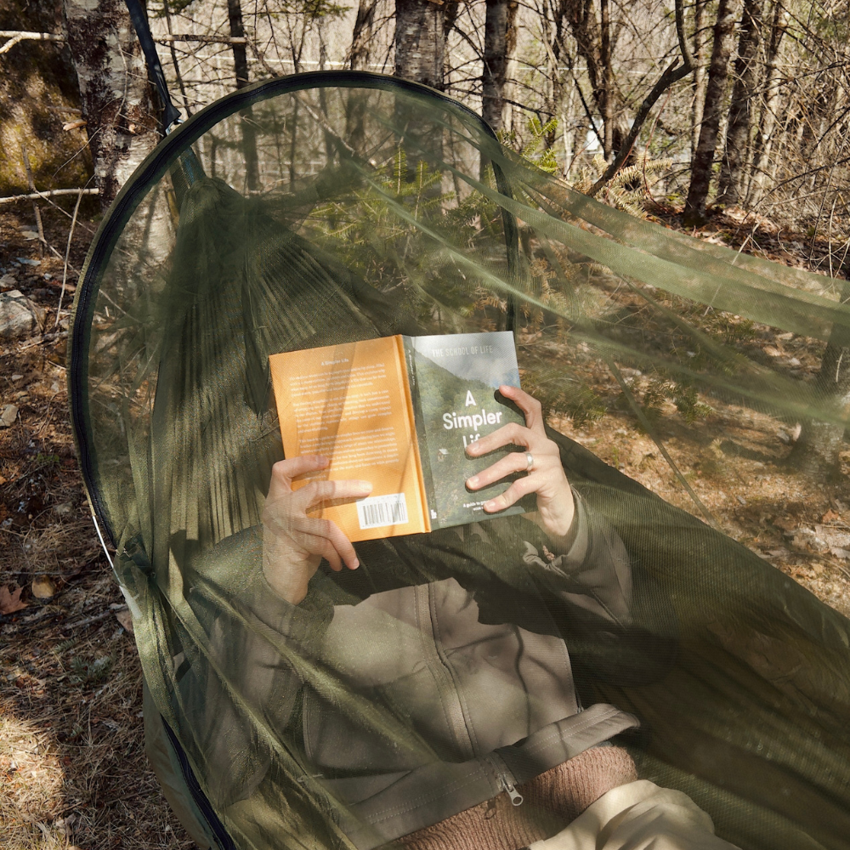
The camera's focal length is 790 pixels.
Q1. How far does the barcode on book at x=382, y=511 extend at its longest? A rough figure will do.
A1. ~2 in

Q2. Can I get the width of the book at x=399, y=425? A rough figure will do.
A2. ~9 in

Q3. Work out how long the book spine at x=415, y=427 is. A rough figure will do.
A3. ~7 in

